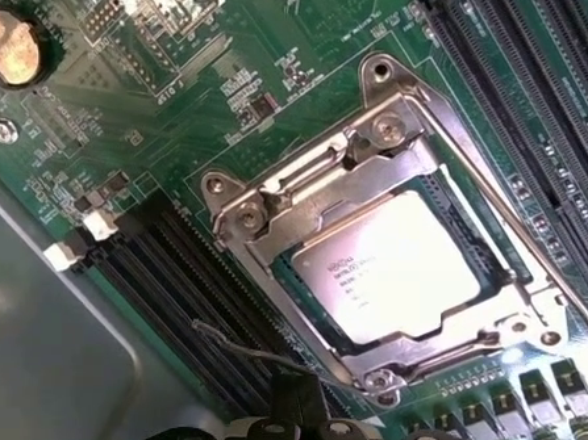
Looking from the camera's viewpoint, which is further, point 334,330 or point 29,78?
point 334,330

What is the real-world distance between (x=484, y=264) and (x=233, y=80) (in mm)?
85

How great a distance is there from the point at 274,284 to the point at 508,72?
0.085 metres

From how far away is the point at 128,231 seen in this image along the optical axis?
0.468 feet

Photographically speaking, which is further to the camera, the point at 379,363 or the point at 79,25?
the point at 379,363

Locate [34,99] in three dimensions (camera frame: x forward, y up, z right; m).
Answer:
(0.151, 0.036, -0.078)

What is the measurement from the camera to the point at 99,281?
0.575 feet

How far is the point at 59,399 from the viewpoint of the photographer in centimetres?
14.7

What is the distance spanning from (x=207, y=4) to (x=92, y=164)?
0.061 m

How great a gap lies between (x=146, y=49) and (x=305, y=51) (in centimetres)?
4.3

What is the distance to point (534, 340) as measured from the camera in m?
0.158

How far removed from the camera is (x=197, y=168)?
0.152 meters

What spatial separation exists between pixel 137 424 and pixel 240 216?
8.1 centimetres

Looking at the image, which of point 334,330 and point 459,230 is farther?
point 334,330

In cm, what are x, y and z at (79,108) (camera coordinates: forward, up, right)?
(14.9, 3.3, -6.3)

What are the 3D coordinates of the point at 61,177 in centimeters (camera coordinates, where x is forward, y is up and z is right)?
(16.1, 1.4, -7.5)

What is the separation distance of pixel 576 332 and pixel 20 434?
0.161 metres

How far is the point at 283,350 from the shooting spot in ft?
0.578

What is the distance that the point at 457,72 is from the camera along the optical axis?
0.129m

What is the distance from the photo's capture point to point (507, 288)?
147mm

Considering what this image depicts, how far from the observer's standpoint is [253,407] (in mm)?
190
